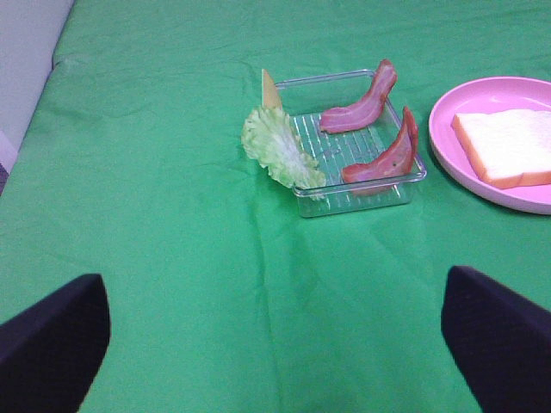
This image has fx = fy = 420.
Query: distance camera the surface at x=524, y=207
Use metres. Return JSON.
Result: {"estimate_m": 0.43}
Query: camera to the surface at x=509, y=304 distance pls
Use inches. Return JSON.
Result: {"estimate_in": 4}
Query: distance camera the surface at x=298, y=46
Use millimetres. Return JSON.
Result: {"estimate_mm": 683}
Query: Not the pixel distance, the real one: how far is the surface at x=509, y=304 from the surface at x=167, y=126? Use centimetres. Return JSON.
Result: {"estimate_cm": 52}
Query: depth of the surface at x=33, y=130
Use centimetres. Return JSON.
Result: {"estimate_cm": 58}
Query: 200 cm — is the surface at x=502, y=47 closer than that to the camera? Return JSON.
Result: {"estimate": true}
